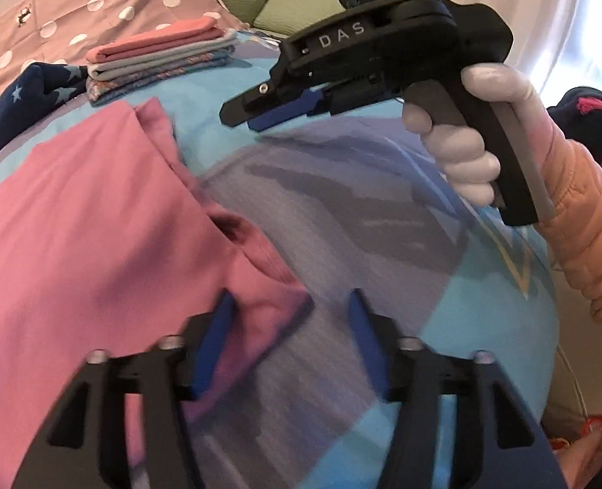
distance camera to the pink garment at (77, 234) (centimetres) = 11.9
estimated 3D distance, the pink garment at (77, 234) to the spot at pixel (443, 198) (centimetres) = 26.4
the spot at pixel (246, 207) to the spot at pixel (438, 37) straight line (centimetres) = 13.7
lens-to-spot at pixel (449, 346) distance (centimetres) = 11.7
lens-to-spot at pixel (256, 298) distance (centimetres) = 11.4
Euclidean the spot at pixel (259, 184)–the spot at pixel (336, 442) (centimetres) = 15.1
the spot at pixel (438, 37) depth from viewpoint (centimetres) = 7.3
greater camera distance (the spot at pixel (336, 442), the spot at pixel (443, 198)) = spot at pixel (443, 198)
